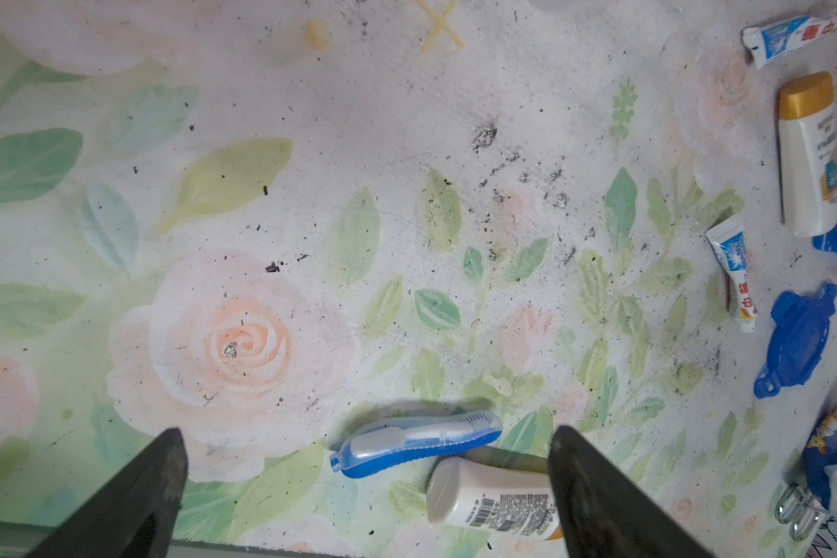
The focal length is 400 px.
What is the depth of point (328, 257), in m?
0.197
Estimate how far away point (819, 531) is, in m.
0.517
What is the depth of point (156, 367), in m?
0.177
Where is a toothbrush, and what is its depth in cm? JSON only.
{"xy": [415, 439], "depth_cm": 22.3}
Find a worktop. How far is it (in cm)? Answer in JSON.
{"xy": [247, 162], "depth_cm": 17.5}
